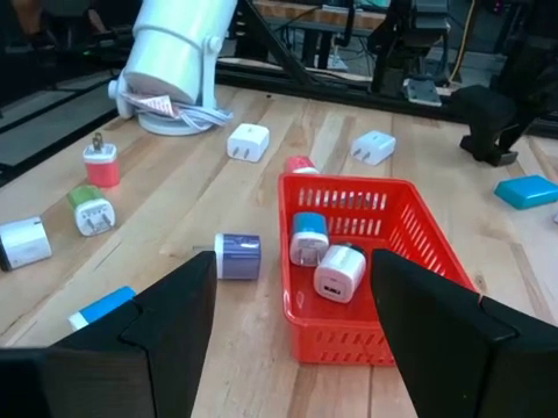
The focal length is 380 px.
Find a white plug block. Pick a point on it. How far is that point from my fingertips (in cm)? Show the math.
Where the fingertips would meet: at (303, 270), depth ≈ 10.9 cm
White plug block: at (249, 138), depth ≈ 43.8 cm
Forward = object depth − fingertip depth = 43.8 − 10.9 = 32.9 cm
Right of the fingertips ≈ -3.1 cm
Down from the fingertips ≈ -9.6 cm
Total distance = √(forward² + right² + down²) = √(32.9² + (-3.1)² + (-9.6)²) = 34.4 cm
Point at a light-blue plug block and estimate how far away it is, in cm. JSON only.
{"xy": [528, 192], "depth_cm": 40.0}
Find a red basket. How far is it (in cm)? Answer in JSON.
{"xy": [373, 208], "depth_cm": 32.7}
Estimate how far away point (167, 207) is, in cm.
36.3
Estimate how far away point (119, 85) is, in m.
0.477
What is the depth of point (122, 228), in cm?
33.4
